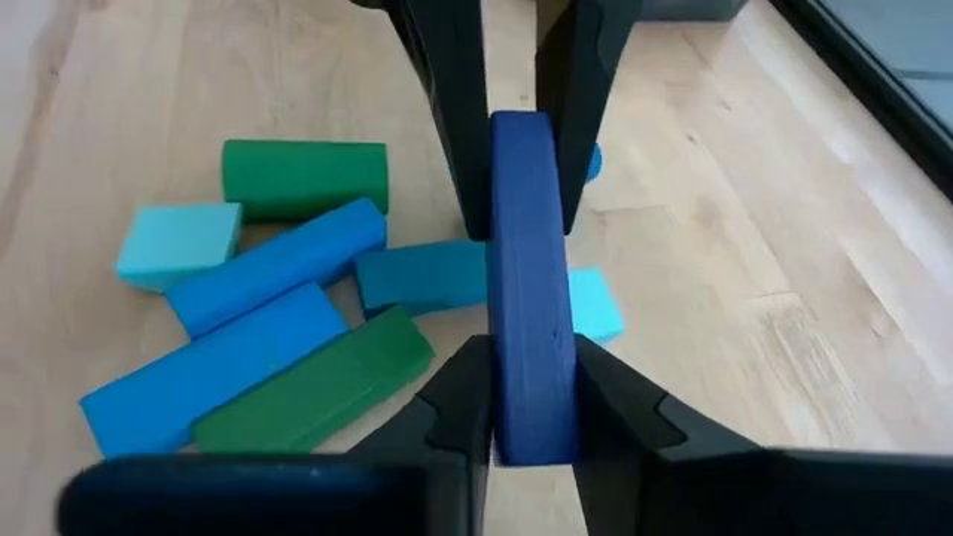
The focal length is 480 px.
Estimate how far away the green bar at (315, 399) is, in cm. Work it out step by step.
Real span ≈ 2.5 cm
Edges: (295, 364), (334, 431)
Span in pixels = √((334 - 295)² + (431 - 364)²) = 78 px
Distance = focal length · real span / span in pixels = 480 · 2.5 / 78 = 15.4 cm
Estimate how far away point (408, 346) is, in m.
0.17
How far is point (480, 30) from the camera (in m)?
0.10
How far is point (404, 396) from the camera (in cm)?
17.0
